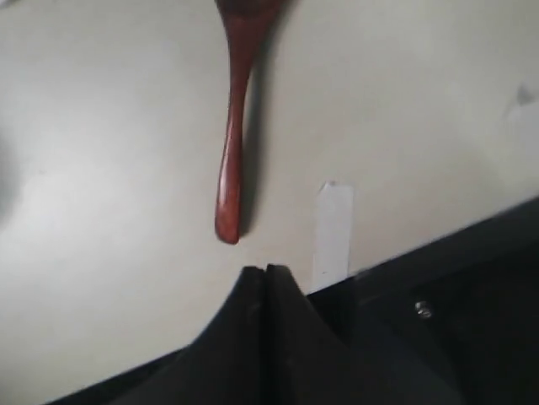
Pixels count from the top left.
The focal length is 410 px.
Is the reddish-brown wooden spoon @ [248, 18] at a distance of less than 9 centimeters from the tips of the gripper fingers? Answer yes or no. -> no
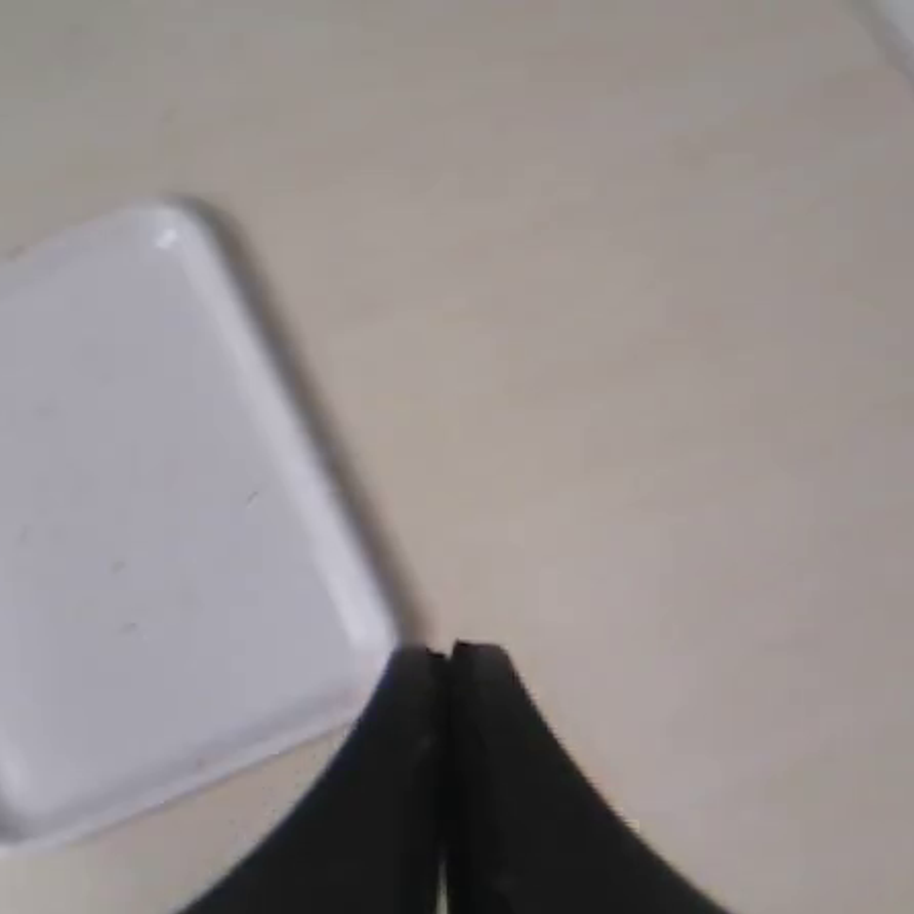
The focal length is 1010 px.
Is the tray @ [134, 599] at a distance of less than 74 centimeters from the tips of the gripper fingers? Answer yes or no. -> yes
